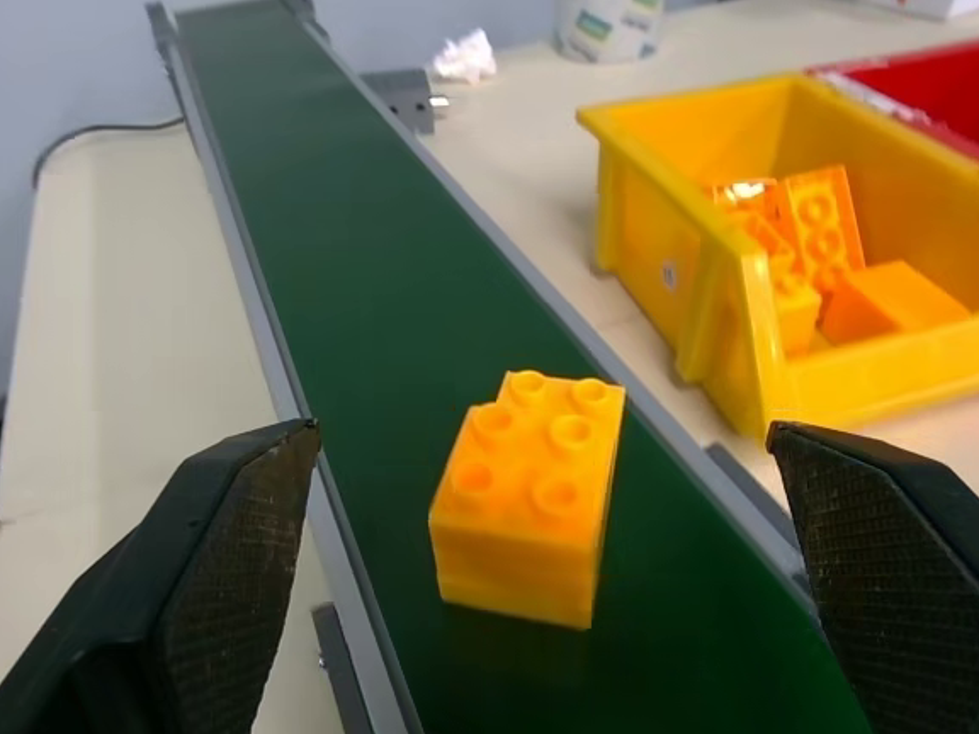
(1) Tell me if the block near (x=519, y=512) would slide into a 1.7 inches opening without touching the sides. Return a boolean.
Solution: True
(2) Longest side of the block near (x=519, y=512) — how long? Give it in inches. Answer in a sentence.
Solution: That's around 1.8 inches.
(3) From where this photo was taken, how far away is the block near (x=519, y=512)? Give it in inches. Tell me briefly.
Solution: Maybe 4.4 inches.
